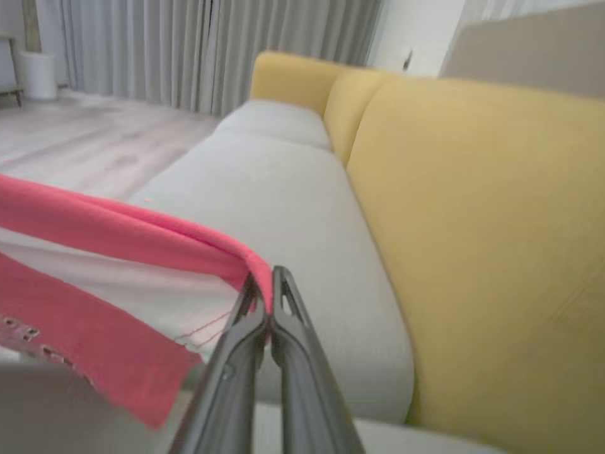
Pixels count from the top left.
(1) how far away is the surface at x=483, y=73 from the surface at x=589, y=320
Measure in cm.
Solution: 106 centimetres.
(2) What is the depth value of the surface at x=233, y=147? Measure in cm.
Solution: 102 centimetres.
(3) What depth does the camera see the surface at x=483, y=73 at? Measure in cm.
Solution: 112 centimetres.
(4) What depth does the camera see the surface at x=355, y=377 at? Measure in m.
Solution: 0.40 metres.
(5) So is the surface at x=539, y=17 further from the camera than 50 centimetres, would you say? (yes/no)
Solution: Yes.
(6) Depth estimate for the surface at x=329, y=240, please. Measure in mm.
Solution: 619 millimetres.
